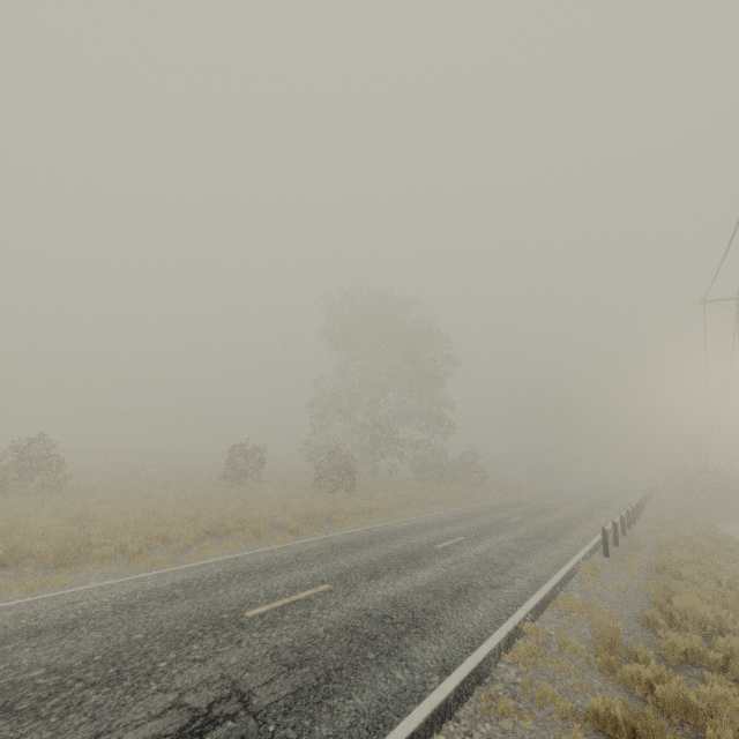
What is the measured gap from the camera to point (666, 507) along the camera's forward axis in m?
28.4

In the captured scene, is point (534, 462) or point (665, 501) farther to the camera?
point (534, 462)

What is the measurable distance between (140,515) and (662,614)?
54.8 ft

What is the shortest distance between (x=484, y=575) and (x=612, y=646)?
3.45 metres

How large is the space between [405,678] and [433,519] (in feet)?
42.1

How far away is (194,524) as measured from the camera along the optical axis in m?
13.0

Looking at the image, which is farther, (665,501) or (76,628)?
(665,501)

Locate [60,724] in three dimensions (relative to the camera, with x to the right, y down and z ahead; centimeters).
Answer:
(-350, 403, 419)

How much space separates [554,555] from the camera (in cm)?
1291

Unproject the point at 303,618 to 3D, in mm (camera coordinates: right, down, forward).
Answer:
(-1265, 4740, 7039)

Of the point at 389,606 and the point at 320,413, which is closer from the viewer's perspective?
the point at 389,606

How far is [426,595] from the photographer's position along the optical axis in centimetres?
859

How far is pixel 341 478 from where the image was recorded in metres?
26.0

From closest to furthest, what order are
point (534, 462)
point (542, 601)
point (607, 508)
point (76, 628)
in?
point (76, 628)
point (542, 601)
point (607, 508)
point (534, 462)

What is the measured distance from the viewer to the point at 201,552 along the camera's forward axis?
11.2 meters

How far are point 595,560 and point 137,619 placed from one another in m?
14.2

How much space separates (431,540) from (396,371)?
20421 mm

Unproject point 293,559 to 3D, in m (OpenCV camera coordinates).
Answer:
(-2.15, 5.40, 10.51)

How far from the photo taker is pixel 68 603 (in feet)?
23.4

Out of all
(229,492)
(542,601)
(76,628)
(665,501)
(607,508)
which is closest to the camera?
(76,628)

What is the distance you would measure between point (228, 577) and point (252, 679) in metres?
4.06

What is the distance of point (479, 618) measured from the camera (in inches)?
305

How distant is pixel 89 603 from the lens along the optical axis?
282 inches
